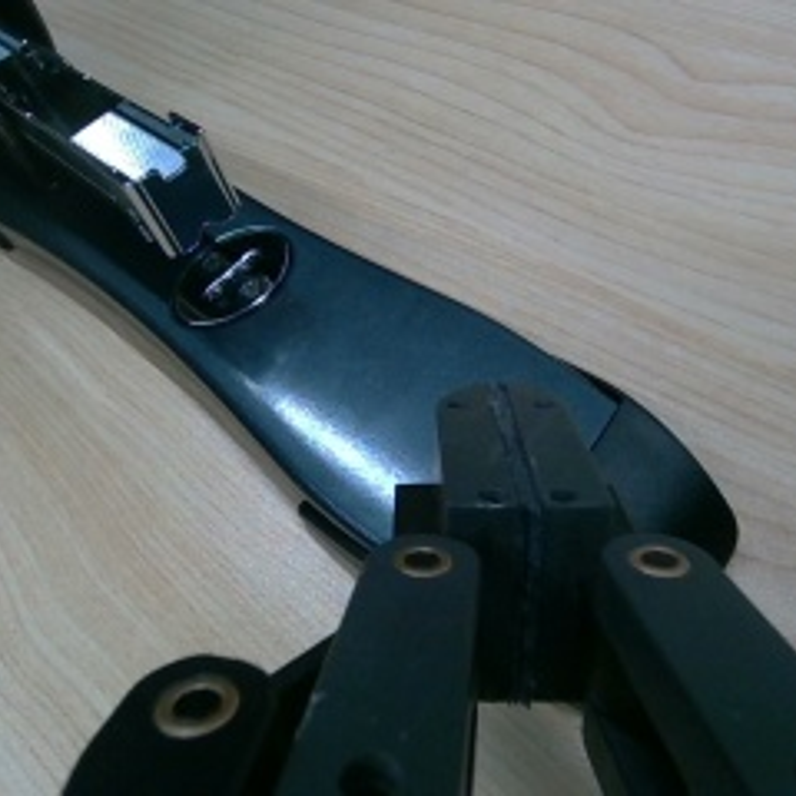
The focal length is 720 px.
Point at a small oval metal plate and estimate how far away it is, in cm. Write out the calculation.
Position in the image: (230, 280)
Edge pixels: (188, 324), (279, 232)
Span in the image = √((279 - 188)² + (324 - 232)²) = 129 px
Actual span ≈ 2.8 cm
Depth = focal length · actual span / span in the image = 720 · 2.8 / 129 = 15.6 cm
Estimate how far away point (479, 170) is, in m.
0.182
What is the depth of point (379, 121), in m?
0.202
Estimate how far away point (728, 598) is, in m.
0.063
